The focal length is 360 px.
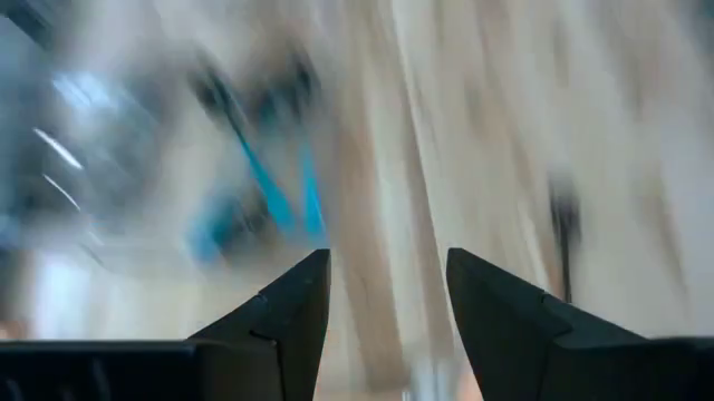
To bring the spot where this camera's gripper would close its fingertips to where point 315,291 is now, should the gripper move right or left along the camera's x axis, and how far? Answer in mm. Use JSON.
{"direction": "left", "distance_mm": 20}

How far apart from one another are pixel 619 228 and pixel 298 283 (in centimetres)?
33.0

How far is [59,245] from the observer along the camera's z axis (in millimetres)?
342

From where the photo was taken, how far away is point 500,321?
75 mm

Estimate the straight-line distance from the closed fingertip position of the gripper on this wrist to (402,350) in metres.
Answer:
0.21

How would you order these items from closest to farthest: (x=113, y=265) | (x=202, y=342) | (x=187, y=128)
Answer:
(x=202, y=342), (x=113, y=265), (x=187, y=128)

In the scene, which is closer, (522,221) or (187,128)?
(522,221)

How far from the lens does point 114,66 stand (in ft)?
1.31

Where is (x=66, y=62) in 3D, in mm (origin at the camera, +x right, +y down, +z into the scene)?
(-332, -159, 405)

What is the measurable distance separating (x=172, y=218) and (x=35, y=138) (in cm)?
18.8

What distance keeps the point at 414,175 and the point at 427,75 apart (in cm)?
11.1

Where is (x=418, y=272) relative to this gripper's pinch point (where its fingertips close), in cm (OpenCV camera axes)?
(4.1, 4.0, 20.1)

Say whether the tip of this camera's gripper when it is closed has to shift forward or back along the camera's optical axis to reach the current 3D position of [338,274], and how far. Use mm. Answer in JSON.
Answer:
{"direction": "forward", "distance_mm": 206}

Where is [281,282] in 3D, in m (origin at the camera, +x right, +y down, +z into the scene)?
(-0.017, 0.018, 0.080)

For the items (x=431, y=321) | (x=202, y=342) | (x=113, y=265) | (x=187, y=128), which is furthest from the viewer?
(x=187, y=128)

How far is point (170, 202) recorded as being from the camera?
34.7 cm

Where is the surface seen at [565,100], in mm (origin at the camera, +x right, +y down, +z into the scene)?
(199, -100, 347)

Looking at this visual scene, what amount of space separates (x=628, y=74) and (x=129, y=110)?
509 mm

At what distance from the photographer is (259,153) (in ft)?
1.16

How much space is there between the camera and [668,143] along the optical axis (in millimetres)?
327

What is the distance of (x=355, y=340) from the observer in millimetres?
298

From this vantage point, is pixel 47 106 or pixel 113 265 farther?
pixel 47 106

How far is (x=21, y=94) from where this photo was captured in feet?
1.30

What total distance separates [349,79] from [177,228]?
0.734 feet

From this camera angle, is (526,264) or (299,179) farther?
(299,179)

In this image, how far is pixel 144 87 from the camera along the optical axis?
38.7cm
